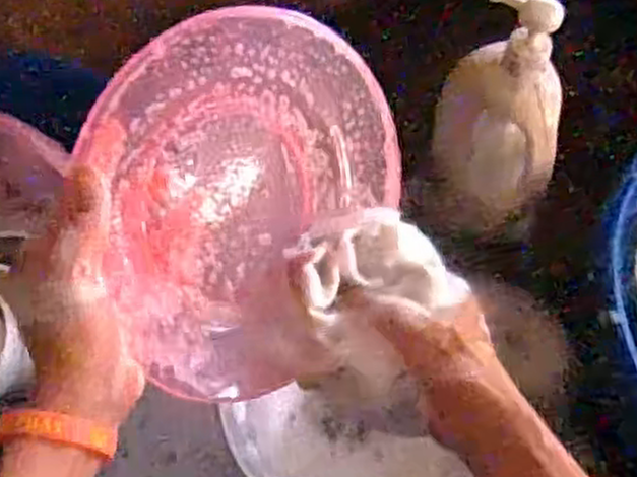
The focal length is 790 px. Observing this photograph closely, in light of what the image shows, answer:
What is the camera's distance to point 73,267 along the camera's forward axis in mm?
375

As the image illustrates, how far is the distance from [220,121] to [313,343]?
0.480ft

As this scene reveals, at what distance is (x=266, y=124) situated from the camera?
486 millimetres

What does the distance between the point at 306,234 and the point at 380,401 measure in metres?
0.11

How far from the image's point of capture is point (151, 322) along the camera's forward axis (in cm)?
44.3

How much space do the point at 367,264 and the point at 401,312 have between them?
37mm

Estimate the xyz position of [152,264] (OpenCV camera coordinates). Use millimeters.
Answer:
(-95, 15, 445)

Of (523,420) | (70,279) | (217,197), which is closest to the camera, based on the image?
(70,279)

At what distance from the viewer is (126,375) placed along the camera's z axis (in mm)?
397

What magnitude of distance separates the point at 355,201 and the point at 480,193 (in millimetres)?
261

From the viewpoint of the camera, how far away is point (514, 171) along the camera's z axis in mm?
722

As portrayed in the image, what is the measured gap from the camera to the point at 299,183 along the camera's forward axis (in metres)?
0.51

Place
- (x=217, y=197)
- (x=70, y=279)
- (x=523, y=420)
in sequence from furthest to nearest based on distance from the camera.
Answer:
1. (x=217, y=197)
2. (x=523, y=420)
3. (x=70, y=279)

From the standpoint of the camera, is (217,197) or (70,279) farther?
(217,197)

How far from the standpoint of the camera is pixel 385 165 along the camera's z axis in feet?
1.74

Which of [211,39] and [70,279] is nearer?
[70,279]

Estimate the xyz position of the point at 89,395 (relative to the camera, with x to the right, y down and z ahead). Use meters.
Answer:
(-0.110, 0.075, 0.373)

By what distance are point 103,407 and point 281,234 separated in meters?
0.17

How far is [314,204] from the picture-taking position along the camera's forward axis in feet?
1.70

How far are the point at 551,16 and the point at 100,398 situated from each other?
18.40 inches

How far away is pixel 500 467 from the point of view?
0.43 meters

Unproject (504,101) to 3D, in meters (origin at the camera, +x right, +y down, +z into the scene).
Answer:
(0.158, -0.118, 0.697)

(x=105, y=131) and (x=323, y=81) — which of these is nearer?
(x=105, y=131)
